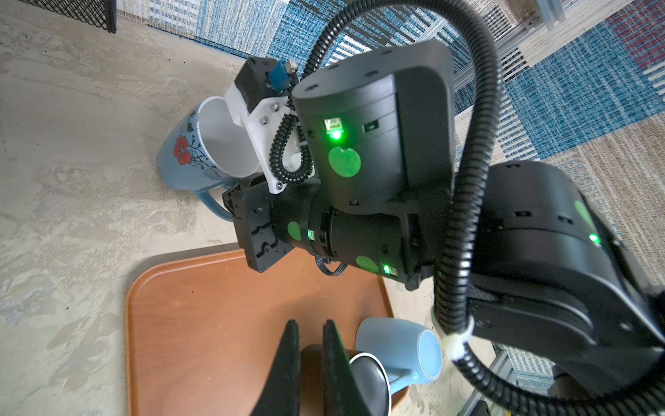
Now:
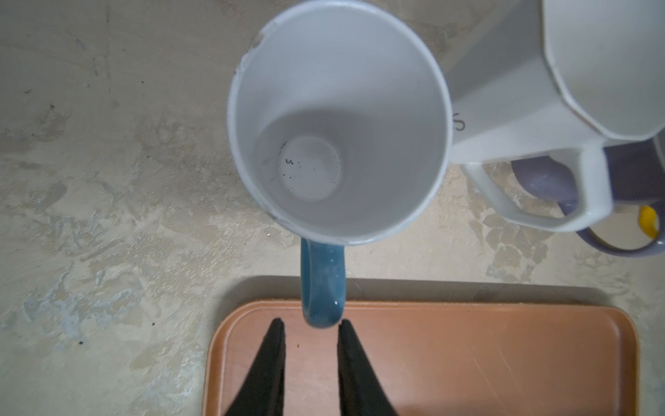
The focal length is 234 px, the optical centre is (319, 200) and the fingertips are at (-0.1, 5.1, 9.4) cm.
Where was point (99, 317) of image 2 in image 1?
[10, 315]
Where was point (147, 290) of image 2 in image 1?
[58, 285]
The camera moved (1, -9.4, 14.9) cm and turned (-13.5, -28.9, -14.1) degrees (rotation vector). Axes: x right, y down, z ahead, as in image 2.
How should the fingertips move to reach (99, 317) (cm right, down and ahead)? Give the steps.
Same point in image 1: (10, 315)
Lens distortion: small
With the camera's turn undone = (10, 315) rotated by (13.5, 28.9, 14.1) degrees = (215, 188)
Parallax in y = 188 − 317 = -129 px
Pixels from centre = 188 − 200 = -12 px
Depth = (focal length × move down − pixels from centre × move ahead) / parallax = (234 × (-9.4) − (-12) × 14.9) / (-129) = (-2199.6 − (-178.8)) / (-129) = -2020.8 / (-129) = 15.7 cm
Right of the camera ≈ -14.8 cm
Down from the camera ≈ 7.4 cm
Offset = (right, down, depth) − fingertips = (-14.8, 7.4, 15.7) − (-0.1, 5.1, 9.4) = (-14.7, 2.3, 6.3) cm
Between the fingers? no
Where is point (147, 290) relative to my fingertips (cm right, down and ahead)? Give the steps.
Same point in image 1: (58, 285)
Lens distortion: small
With the camera's turn undone = (58, 285) rotated by (13.5, 28.9, 14.1) degrees = (237, 177)
Parallax in y = 177 − 290 = -113 px
Pixels from centre = 177 − 200 = -23 px
Depth = (focal length × move down − pixels from centre × move ahead) / parallax = (234 × (-9.4) − (-23) × 14.9) / (-113) = (-2199.6 − (-342.7)) / (-113) = -1856.9 / (-113) = 16.4 cm
Right of the camera ≈ -12.1 cm
Down from the camera ≈ 6.0 cm
Offset = (right, down, depth) − fingertips = (-12.1, 6.0, 16.4) − (-0.1, 5.1, 9.4) = (-12.0, 0.9, 7.0) cm
Between the fingers? no
